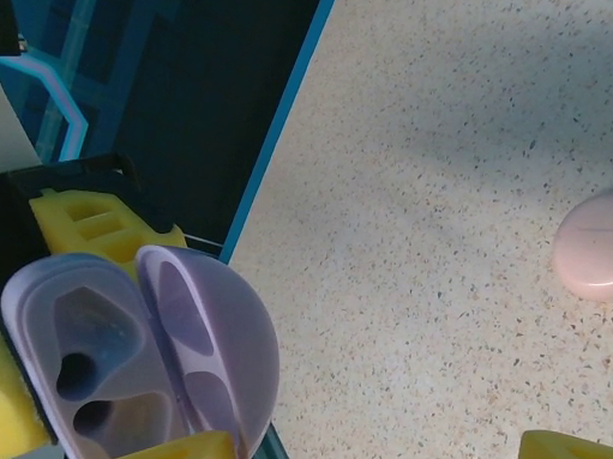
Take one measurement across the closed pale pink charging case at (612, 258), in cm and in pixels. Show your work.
Real span ≈ 5.0 cm
Endpoints: (612, 189), (612, 301)
Span in the image = 301 - 189 = 112 px
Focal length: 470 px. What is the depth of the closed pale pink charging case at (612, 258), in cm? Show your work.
Distance from the camera = focal length * real span / span in the image = 470 * 5.0 / 112 = 21.0 cm
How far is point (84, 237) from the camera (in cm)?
11.6
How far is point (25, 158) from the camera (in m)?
0.151
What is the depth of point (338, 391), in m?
0.363
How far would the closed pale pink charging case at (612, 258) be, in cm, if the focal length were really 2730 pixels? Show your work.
Distance from the camera = focal length * real span / span in the image = 2730 * 5.0 / 112 = 121.9 cm
